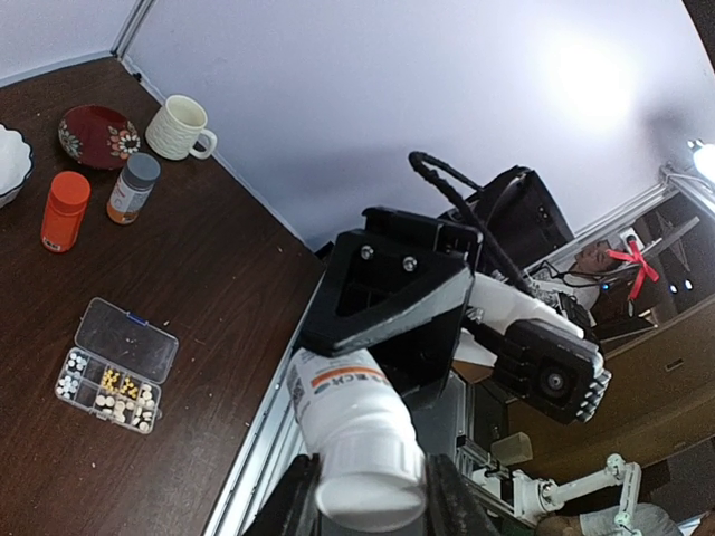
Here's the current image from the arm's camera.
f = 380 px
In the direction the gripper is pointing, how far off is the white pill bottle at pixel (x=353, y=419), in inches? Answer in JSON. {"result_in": 0.3}
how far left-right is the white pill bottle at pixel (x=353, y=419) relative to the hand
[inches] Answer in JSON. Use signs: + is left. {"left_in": 0.2}
